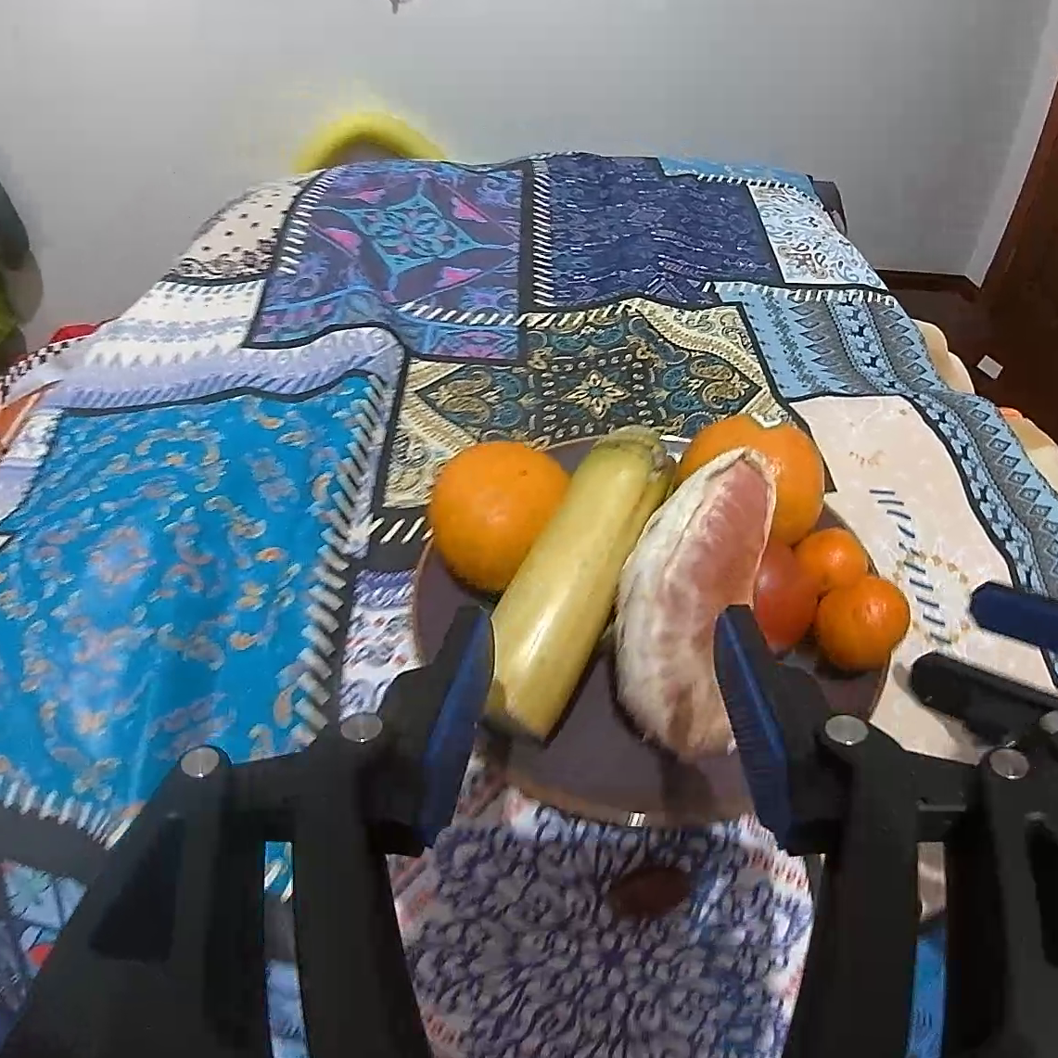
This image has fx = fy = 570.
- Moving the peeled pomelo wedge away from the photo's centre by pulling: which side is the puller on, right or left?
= right
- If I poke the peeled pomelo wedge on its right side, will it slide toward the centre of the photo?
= yes
